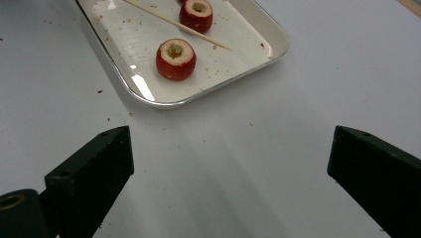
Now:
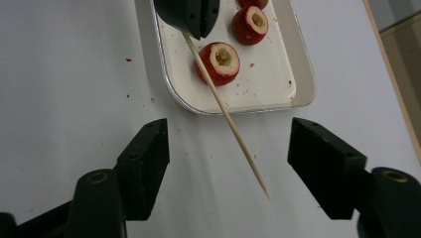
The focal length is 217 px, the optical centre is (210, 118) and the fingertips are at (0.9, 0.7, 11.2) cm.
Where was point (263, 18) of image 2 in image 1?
[204, 3]
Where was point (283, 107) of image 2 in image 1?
[257, 67]
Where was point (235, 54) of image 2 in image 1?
[185, 43]
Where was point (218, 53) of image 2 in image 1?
[170, 50]
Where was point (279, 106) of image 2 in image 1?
[253, 68]
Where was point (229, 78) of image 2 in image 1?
[190, 65]
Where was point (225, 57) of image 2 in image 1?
[179, 50]
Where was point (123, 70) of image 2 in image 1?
[98, 101]
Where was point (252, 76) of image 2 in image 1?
[219, 56]
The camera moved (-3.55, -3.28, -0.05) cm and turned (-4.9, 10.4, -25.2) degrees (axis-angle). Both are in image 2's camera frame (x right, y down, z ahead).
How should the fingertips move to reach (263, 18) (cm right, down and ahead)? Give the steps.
In image 1: (204, 3)
Lens distortion: small
Corrected for the turn = (204, 3) rotated by (4.9, -10.4, 25.2) degrees = (221, -21)
Disparity in x = 221 - 263 = -42 px
Pixels from centre = 221 - 210 = 11 px
Depth = (focal length × move right - pixels from centre × move ahead) / disparity = (217 × (-3.55) - 11 × (-0.05)) / (-42) = (-770.35 - (-0.55)) / (-42) = -769.8 / (-42) = 18.3 cm
Right of the camera ≈ 4.6 cm
Down from the camera ≈ -8.6 cm
Offset = (right, down, depth) - fingertips = (4.6, -8.6, 18.3) - (0.9, 0.7, 11.2) = (3.7, -9.3, 7.1) cm
Between the fingers? no
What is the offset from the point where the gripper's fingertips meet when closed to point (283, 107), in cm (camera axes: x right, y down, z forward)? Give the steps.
In image 1: (257, 67)
Lens distortion: small
Corrected for the turn = (257, 67) rotated by (4.9, -10.4, 25.2) degrees = (240, 66)
Disparity in x = 240 - 283 = -43 px
Pixels from centre = 240 - 210 = 30 px
Depth = (focal length × move right - pixels from centre × move ahead) / disparity = (217 × (-3.55) - 30 × (-0.05)) / (-43) = (-770.35 - (-1.5)) / (-43) = -768.85 / (-43) = 17.9 cm
Right of the camera = (x - centre x) × depth / focal length = (283 - 210) × 17.9 / 217 = 6.0 cm
Down from the camera = (y - centre y) × depth / focal length = (107 - 118) × 17.9 / 217 = -0.9 cm
Offset = (right, down, depth) - fingertips = (6.0, -0.9, 17.9) - (0.9, 0.7, 11.2) = (5.1, -1.6, 6.7) cm
Between the fingers? no
